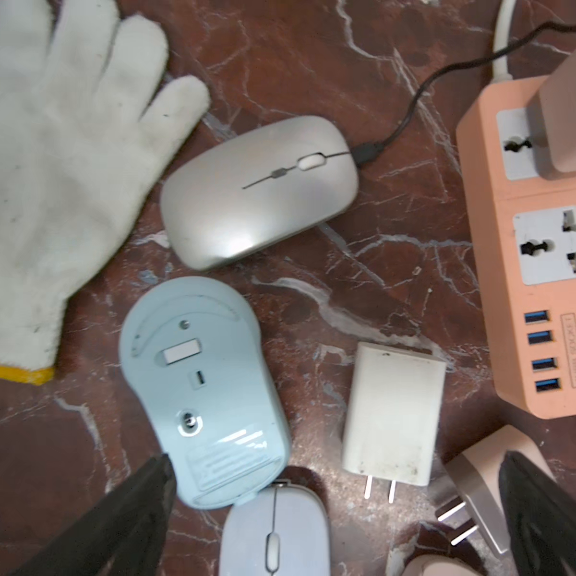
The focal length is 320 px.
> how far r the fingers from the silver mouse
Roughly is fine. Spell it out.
Thirteen centimetres
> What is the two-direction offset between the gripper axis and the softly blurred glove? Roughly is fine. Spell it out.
Left by seventeen centimetres, then up by five centimetres
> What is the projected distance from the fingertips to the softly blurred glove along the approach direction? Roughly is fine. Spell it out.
Twelve centimetres
